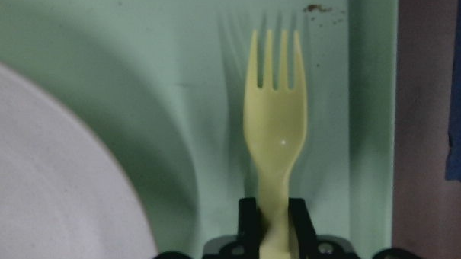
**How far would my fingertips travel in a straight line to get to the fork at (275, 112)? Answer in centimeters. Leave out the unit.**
5.2

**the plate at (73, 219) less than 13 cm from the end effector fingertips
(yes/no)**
yes

